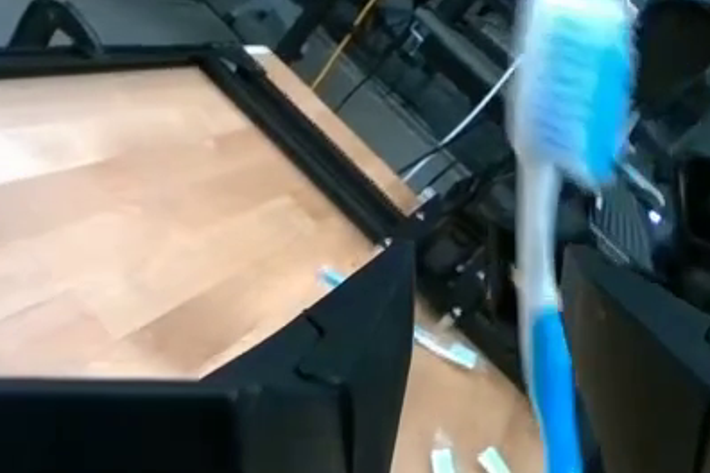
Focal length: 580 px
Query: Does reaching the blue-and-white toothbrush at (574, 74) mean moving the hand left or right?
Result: Confirmed: right.
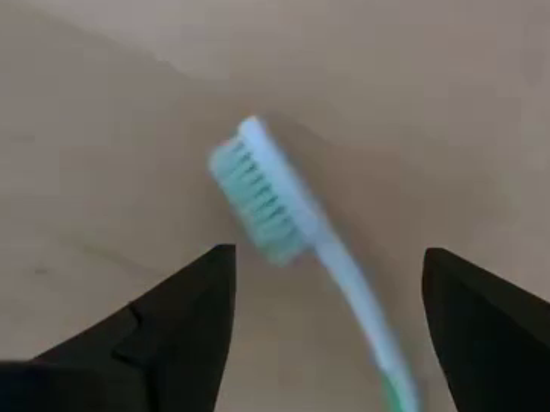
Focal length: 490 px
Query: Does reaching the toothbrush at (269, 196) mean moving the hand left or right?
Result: Confirmed: left.
